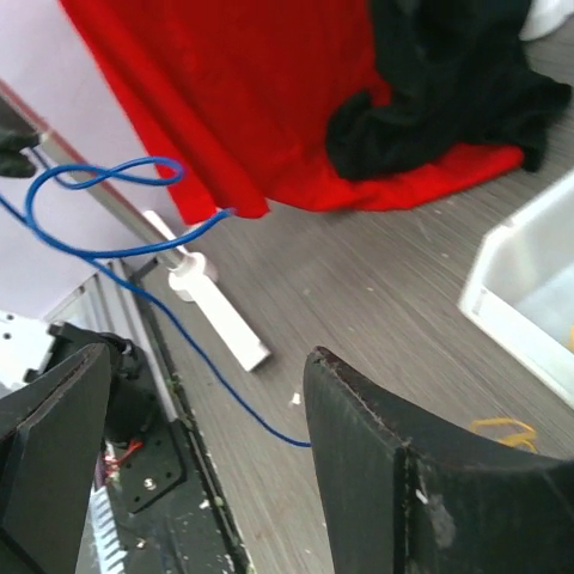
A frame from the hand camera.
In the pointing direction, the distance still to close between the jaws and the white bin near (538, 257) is 182mm.
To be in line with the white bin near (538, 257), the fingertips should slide 245mm right.
